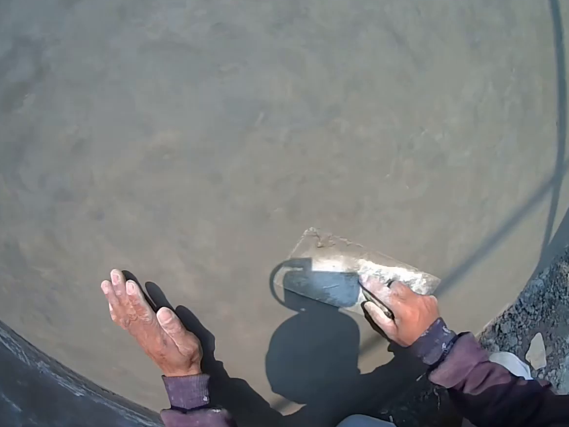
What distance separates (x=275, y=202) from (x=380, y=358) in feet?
1.449

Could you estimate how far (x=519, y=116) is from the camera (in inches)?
14.02

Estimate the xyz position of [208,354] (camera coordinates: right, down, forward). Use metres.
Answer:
(-0.114, 0.192, 0.382)

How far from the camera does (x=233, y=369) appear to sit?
41.8 cm

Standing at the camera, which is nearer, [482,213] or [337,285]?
[337,285]

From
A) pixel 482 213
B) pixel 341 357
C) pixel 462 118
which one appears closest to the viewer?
pixel 462 118

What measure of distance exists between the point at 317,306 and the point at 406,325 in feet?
0.416

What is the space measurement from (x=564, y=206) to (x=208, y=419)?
3.119 feet

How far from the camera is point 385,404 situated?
0.697 metres

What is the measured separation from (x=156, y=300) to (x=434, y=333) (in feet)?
1.166

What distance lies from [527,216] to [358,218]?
46.0cm

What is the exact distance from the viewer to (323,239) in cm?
34.5

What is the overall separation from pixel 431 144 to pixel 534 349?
2.430 feet

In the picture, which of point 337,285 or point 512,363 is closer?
point 337,285

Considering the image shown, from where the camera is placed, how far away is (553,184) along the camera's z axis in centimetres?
48.9

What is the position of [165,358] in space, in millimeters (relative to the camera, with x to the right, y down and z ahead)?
(-140, 155, 292)

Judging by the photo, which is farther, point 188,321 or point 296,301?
point 296,301

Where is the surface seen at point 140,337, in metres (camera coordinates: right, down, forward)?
(-0.166, 0.129, 0.288)

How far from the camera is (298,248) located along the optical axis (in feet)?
1.124

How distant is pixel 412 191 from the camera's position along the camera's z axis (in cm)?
36.1

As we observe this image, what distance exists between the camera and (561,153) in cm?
44.5

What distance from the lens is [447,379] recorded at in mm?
303

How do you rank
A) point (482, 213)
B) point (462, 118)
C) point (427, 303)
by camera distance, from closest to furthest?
1. point (462, 118)
2. point (427, 303)
3. point (482, 213)
